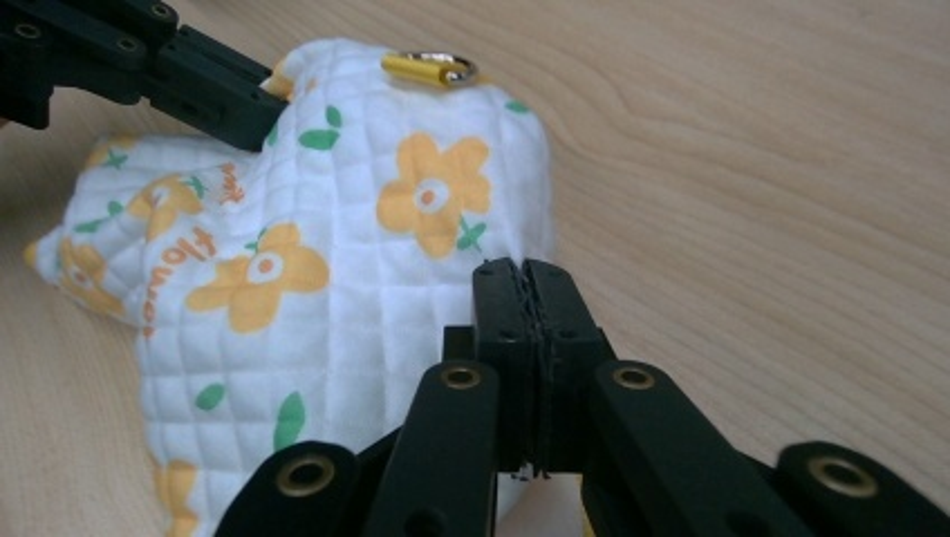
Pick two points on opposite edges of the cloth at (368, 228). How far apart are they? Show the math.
Real size ≈ 11.0 cm
Edges: (138, 346), (543, 139)
Size in pixels = √((543 − 138)² + (346 − 139)²) = 455 px
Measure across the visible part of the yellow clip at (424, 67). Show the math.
Real size ≈ 2.5 cm
Edges: (382, 61), (475, 74)
Size in pixels = √((475 − 382)² + (74 − 61)²) = 94 px
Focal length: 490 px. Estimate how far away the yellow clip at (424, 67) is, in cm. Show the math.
Distance = focal length × real size / size in pixels = 490 × 2.5 / 94 = 13.0 cm
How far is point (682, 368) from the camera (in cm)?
13.3
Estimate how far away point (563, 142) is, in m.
0.182
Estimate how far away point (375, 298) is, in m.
0.097
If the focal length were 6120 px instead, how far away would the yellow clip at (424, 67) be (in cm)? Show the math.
Distance = focal length × real size / size in pixels = 6120 × 2.5 / 94 = 162.8 cm
